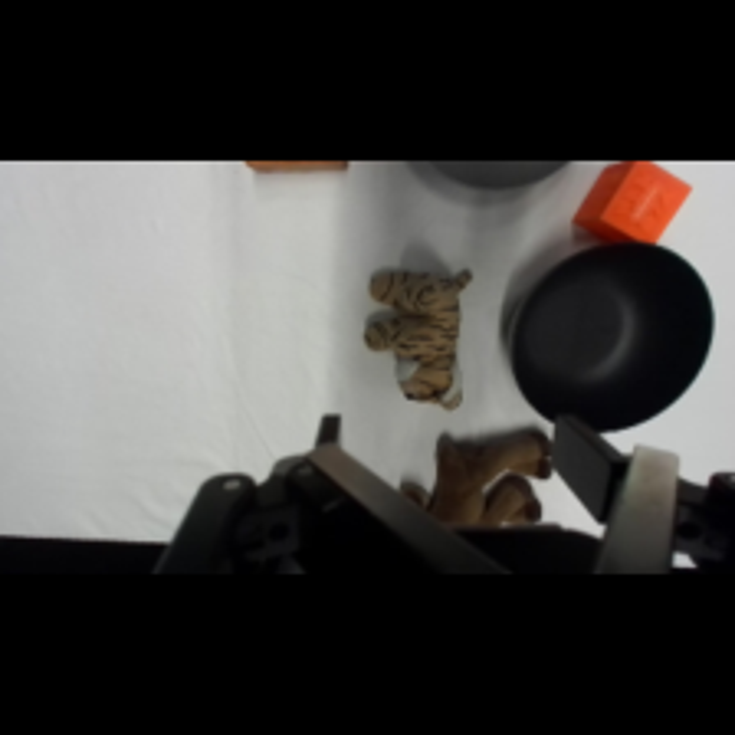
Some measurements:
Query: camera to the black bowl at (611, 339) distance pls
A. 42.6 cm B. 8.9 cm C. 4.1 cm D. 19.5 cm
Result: A.
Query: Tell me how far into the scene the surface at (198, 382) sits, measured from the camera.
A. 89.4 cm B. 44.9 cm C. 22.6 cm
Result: B.
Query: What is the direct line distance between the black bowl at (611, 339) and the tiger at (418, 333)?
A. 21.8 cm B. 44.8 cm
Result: A.
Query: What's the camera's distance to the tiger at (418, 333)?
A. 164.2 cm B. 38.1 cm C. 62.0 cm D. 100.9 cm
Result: B.
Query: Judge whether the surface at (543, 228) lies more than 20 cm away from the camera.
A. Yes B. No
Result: A.
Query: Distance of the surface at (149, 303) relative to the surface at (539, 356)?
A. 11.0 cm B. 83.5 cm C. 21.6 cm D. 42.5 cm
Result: D.
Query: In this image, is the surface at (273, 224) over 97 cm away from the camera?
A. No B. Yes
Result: A.
